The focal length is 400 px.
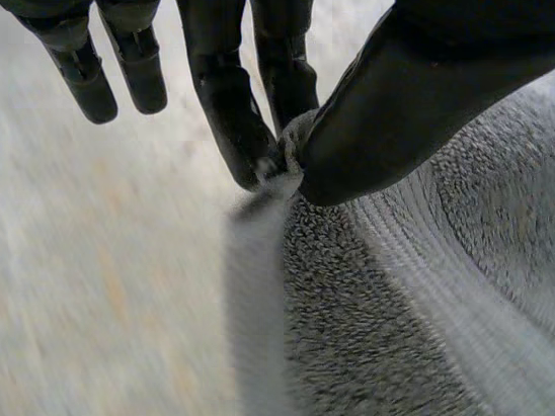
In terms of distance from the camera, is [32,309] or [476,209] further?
[476,209]

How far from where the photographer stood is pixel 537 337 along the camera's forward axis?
559 mm

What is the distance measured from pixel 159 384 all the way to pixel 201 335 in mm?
78

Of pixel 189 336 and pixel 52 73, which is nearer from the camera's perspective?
pixel 189 336

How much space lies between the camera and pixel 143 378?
492 millimetres

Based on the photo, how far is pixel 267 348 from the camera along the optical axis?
0.521 meters

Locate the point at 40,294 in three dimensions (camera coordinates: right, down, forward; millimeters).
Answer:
(-322, 117, 523)

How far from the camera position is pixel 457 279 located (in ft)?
1.920

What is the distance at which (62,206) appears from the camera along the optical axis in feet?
1.890

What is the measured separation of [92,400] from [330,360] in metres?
0.307

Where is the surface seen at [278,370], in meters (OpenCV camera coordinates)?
(0.001, 0.214, 0.511)

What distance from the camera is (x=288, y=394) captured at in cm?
50.0

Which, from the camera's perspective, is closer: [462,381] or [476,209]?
[462,381]

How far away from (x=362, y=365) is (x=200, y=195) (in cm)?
33.4

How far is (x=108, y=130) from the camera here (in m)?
0.633

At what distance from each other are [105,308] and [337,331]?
1.039 ft

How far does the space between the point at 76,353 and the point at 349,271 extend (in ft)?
1.270

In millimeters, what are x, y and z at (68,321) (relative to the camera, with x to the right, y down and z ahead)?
(-277, 150, 512)

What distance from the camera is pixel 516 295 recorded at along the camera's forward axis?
583mm

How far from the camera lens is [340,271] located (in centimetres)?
58.1

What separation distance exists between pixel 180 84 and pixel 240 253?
1.036ft
